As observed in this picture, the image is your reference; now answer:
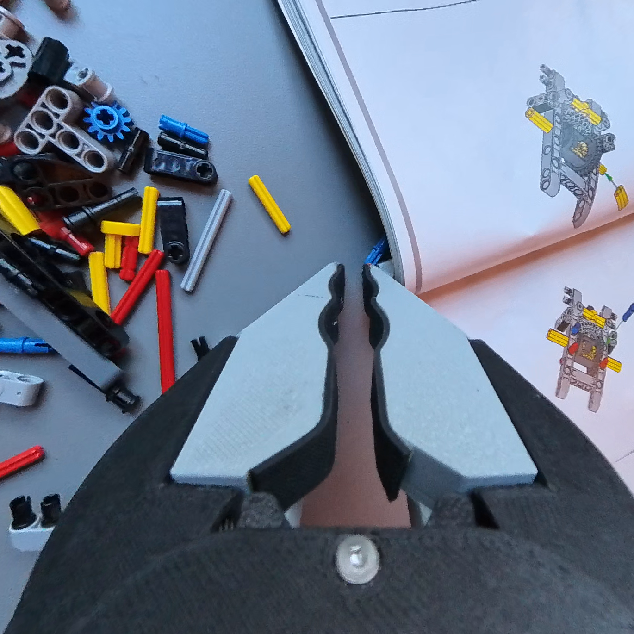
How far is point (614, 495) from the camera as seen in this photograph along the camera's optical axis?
58mm

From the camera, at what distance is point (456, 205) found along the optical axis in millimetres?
128

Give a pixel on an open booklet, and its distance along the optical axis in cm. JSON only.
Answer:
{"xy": [512, 61], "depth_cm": 13.6}

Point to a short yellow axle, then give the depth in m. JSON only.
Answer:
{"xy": [269, 203], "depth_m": 0.141}

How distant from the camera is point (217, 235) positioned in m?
0.144

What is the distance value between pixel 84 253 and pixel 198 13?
0.094 m

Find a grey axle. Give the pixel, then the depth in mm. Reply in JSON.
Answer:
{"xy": [206, 239], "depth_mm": 139}

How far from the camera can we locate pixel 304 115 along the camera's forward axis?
0.144 metres

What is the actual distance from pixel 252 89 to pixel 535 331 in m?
0.159

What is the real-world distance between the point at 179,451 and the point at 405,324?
2.39 inches

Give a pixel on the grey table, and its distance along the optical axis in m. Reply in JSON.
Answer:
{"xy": [161, 3], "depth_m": 0.132}

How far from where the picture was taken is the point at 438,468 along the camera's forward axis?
6.5cm

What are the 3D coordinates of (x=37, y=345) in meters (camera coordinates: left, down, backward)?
(0.090, 0.009, -0.134)

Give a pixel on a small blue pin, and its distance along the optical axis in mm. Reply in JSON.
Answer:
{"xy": [376, 251], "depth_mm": 150}

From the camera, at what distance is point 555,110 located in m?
0.135

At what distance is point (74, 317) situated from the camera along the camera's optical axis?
0.128m

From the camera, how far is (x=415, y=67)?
0.431ft

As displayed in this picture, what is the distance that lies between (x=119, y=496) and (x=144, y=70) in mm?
136

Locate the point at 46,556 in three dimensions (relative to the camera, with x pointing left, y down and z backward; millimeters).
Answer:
(38, 34, -60)
